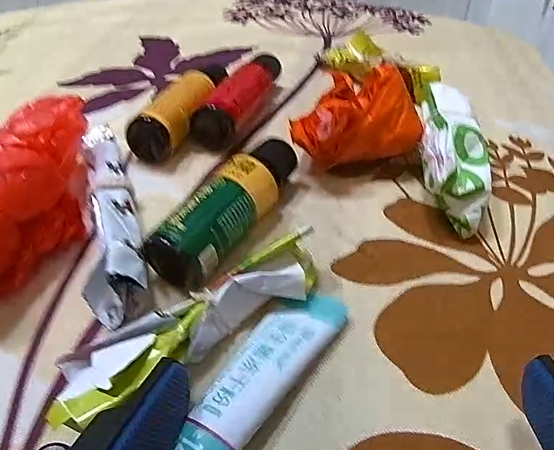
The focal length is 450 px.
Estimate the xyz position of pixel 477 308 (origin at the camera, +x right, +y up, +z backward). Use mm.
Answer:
(68, -28, -141)

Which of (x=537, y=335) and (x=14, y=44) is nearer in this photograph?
(x=537, y=335)

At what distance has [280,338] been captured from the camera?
12.7cm

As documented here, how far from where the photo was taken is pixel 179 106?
195mm

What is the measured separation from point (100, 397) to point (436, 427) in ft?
0.303

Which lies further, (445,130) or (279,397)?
(445,130)

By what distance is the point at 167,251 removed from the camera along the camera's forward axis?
0.451 ft

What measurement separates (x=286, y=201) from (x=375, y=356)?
0.074m

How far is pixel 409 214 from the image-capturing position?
0.174m

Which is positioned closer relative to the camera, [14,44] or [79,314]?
[79,314]

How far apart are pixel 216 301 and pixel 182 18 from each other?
290 millimetres

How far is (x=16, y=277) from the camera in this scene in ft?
0.460

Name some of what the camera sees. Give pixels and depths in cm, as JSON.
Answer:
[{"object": "crumpled wrappers", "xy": [211, 325], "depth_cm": 12.5}, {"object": "teal tube", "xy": [254, 399], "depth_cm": 11.5}]

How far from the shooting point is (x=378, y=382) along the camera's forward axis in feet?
0.406

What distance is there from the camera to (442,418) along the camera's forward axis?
114 millimetres

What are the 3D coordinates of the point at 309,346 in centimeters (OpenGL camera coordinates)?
(0.9, -3.5, -12.8)

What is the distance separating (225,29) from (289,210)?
0.201m

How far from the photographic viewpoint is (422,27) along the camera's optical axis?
0.326 m
